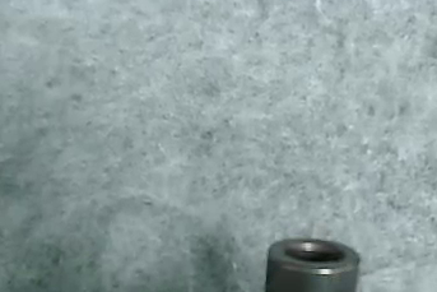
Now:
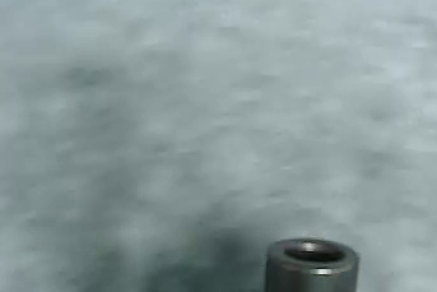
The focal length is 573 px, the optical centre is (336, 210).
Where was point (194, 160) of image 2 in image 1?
[4, 162]
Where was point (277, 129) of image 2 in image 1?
[93, 115]
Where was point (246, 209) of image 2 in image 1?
[69, 204]
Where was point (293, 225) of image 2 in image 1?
[123, 210]
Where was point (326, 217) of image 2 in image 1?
[158, 196]
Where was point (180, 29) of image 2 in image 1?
out of view
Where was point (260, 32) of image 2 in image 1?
[63, 16]
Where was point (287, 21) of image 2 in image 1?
[91, 0]
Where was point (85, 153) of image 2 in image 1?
out of view
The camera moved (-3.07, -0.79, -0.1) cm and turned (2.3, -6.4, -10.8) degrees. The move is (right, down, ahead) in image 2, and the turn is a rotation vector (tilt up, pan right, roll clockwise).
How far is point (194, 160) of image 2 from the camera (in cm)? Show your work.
Same point in image 1: (4, 162)
Lens distortion: small
With the camera's turn undone = (4, 162) rotated by (-2.3, 6.4, 10.8) degrees = (97, 135)
Shift in x = 97 - 194 = -97 px
Pixels from centre = 97 - 336 = -239 px
Depth = (focal length * move right - pixels from centre * move ahead) / shift = (573 * (-3.07) - (-239) * (-0.1)) / (-97) = (-1759.11 - 23.9) / (-97) = -1783.01 / (-97) = 18.4 cm
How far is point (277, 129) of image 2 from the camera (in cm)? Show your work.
Same point in image 1: (93, 115)
Lens distortion: small
With the camera's turn undone = (93, 115) rotated by (-2.3, 6.4, 10.8) degrees = (185, 106)
Shift in x = 185 - 277 = -92 px
Pixels from centre = 185 - 336 = -151 px
Depth = (focal length * move right - pixels from centre * move ahead) / shift = (573 * (-3.07) - (-151) * (-0.1)) / (-92) = (-1759.11 - 15.1) / (-92) = -1774.21 / (-92) = 19.3 cm
